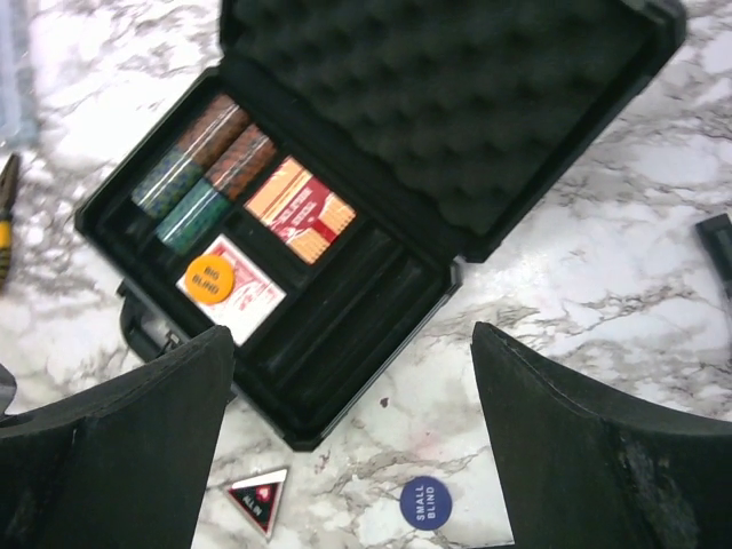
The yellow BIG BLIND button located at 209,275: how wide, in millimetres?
49 millimetres
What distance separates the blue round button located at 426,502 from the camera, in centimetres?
41.4 centimetres
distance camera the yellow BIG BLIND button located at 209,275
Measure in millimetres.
430 millimetres
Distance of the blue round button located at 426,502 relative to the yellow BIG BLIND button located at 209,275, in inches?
11.6 inches
